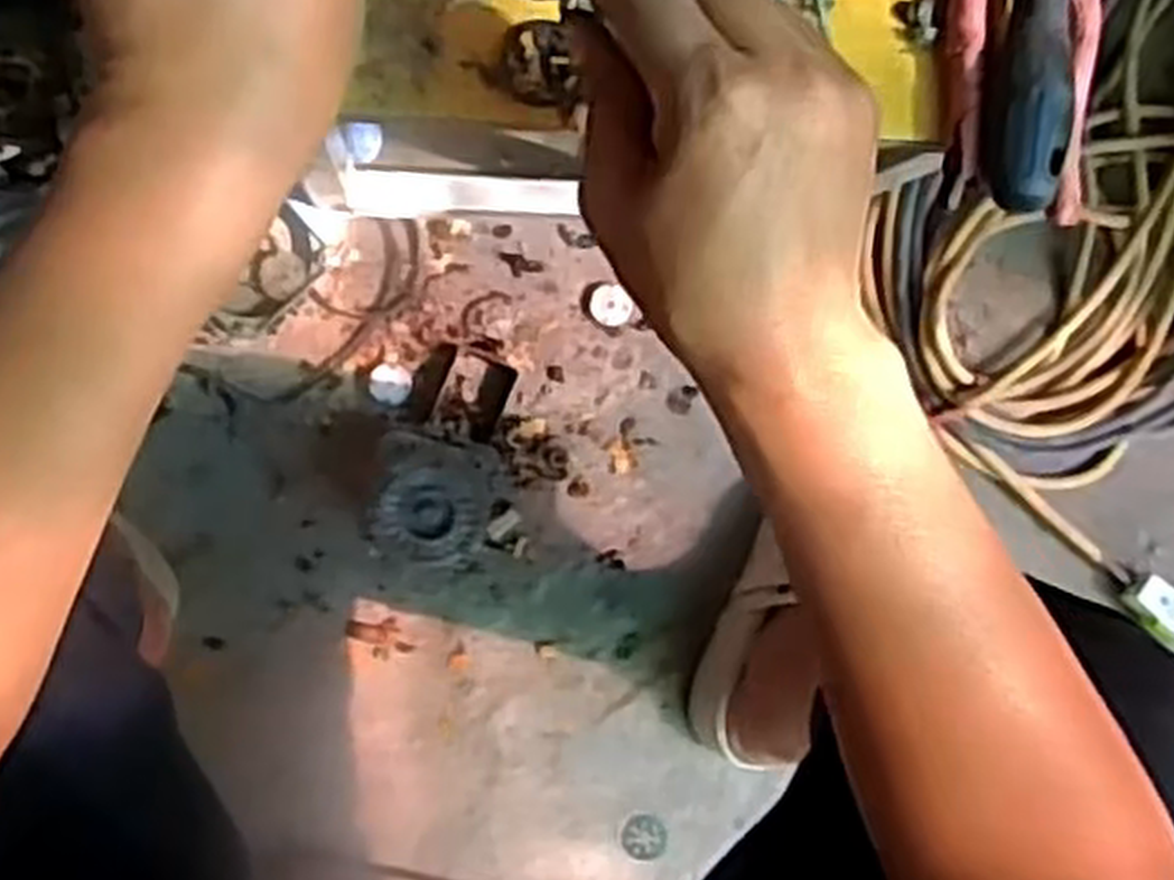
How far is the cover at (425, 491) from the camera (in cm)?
84.3
